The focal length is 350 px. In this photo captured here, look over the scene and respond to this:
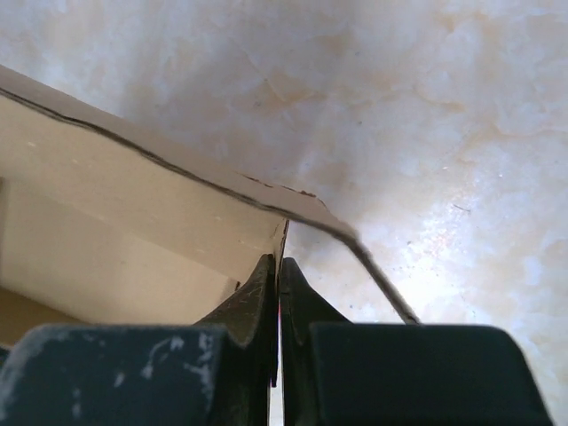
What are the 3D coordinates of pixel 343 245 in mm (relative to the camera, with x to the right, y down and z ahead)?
(53, 26, 310)

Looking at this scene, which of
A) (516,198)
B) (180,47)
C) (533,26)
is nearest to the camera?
(533,26)

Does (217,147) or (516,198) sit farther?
(217,147)

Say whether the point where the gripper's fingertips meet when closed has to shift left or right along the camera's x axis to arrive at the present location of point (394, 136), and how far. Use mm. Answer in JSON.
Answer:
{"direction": "right", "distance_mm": 90}

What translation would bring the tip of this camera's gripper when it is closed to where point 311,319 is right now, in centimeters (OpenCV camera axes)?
(1.0, 0.4, -6.9)

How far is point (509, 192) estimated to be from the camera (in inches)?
10.15

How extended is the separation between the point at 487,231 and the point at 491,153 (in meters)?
0.06

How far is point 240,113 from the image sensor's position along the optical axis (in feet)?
0.99

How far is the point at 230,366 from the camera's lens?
0.04 metres

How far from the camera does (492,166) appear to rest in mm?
256

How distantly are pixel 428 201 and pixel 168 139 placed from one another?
0.783 ft

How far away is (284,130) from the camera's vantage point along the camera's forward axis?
0.969ft

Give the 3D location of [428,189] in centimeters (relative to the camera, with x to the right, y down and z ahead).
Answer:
(11.4, -2.1, 27.5)

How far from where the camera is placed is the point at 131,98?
0.33 metres

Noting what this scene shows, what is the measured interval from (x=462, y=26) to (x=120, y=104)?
0.984 feet

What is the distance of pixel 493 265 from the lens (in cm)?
27.7

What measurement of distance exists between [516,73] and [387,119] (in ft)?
0.29

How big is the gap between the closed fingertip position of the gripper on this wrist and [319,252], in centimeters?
17.5

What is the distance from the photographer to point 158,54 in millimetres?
308

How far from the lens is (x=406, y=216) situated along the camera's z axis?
28.6 cm

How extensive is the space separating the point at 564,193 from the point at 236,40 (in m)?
0.28

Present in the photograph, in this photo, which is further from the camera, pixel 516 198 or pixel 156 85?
pixel 156 85

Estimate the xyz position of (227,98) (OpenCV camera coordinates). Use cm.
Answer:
(-4.9, -10.2, 30.1)

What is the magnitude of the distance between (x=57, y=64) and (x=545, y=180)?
445mm

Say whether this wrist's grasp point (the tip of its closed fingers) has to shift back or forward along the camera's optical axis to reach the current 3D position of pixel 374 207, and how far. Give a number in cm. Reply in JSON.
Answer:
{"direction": "forward", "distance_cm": 14.3}

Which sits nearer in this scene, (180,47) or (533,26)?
(533,26)

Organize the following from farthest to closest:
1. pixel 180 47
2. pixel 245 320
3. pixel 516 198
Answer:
pixel 180 47 > pixel 516 198 > pixel 245 320
